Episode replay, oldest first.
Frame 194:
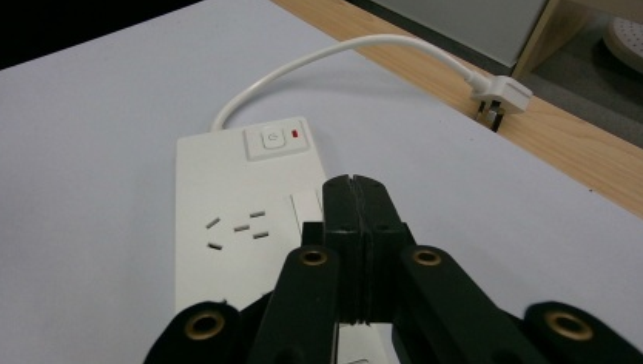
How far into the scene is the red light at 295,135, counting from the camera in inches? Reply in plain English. Roughly 8.3 inches.
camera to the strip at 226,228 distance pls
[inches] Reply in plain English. It's roughly 6.8 inches from the lens.
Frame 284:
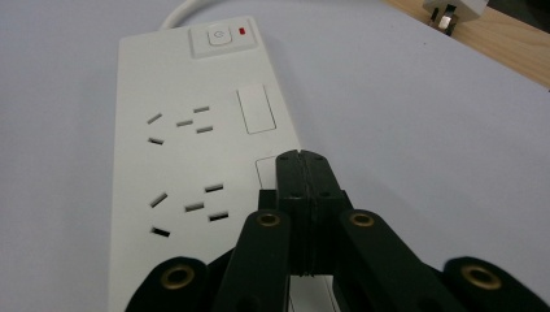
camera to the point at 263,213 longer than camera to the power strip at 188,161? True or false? False
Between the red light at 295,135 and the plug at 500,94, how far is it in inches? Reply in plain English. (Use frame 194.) It comes to 6.4 inches.
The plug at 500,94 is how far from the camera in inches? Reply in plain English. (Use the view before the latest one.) It's 10.0 inches away.
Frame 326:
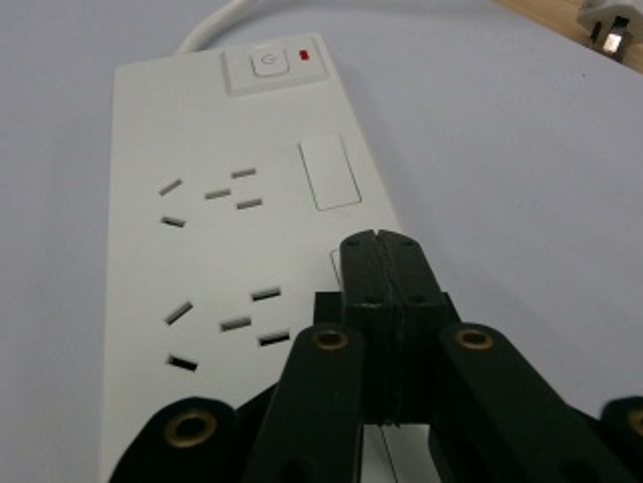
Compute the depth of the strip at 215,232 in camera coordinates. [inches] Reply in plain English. 5.0 inches or so.
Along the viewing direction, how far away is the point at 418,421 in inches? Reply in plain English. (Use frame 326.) Looks like 3.1 inches.
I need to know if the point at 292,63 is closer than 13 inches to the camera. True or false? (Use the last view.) True
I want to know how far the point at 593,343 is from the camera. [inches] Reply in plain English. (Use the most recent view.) Its depth is about 5.1 inches.
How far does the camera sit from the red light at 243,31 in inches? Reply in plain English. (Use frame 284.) Estimated at 6.6 inches.
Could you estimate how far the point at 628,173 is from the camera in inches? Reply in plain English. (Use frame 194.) 9.8 inches, roughly.
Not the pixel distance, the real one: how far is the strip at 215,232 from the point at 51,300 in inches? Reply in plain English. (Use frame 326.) Straight line: 2.6 inches.
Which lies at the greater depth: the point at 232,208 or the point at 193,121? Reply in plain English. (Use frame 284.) The point at 193,121.
